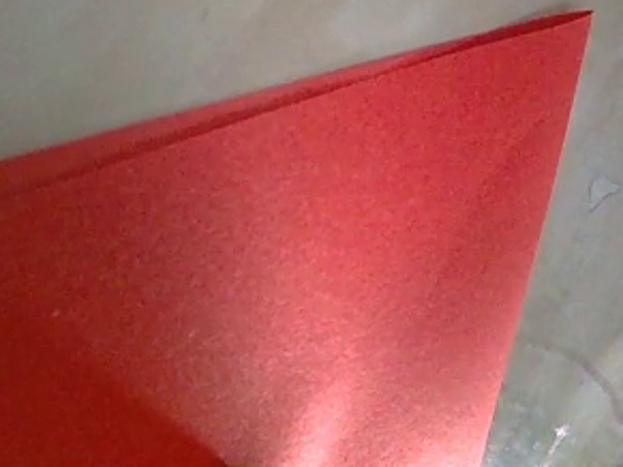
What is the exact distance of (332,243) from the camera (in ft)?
0.292

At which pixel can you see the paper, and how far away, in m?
[266,240], 0.079 m

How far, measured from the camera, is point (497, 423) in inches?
6.35

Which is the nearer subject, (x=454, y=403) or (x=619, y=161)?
(x=454, y=403)

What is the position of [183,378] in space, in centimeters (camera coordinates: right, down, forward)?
(-1.2, 1.3, 7.7)

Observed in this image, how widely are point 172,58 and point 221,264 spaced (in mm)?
21

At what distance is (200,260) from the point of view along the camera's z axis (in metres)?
0.073

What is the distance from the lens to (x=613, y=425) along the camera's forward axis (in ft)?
0.818

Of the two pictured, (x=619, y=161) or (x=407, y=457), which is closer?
(x=407, y=457)

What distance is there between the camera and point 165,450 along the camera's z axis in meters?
0.080

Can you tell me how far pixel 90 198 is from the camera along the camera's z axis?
61 millimetres

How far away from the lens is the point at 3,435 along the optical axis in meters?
0.063

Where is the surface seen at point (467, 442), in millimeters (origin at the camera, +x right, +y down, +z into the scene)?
(27, 36, 148)

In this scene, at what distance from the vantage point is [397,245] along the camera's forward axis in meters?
0.100

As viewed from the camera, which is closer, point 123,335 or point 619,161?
point 123,335

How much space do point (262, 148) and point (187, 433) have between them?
29 millimetres

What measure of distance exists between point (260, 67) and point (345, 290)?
3.3 cm

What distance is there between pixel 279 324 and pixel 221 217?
0.018 m
